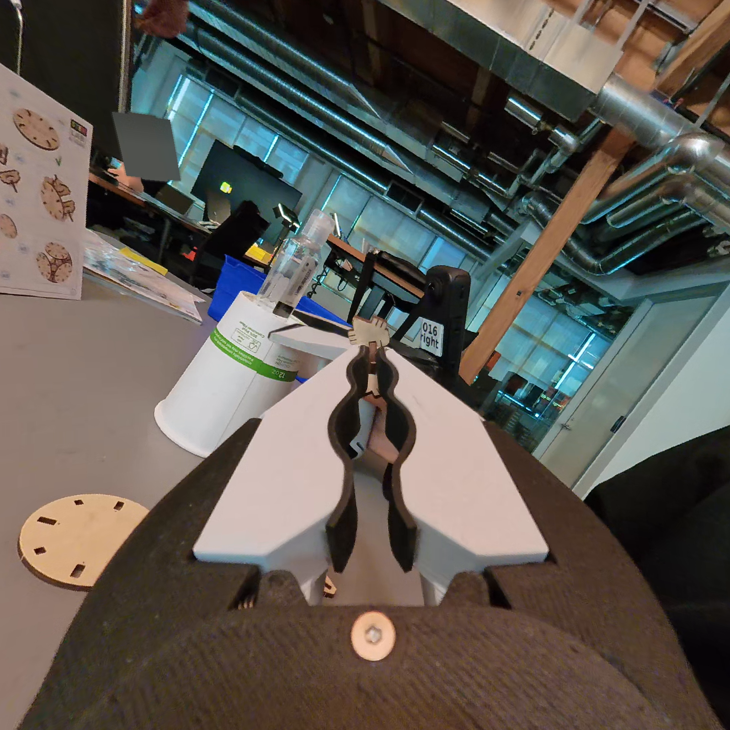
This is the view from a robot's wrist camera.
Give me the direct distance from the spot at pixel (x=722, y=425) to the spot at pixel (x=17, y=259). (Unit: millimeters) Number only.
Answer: 3563
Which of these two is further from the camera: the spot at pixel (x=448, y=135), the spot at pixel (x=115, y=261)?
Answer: spot at pixel (x=448, y=135)
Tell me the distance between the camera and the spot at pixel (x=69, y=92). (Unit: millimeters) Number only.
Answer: 374
